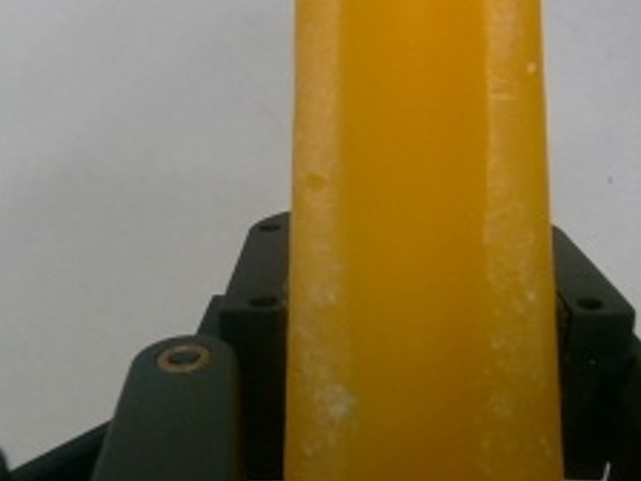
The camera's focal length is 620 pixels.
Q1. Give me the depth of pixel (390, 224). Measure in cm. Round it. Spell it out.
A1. eight centimetres

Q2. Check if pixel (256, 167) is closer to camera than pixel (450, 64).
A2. nope

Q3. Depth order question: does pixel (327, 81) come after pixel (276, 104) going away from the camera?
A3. nope

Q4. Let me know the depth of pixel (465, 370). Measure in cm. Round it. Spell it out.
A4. seven centimetres

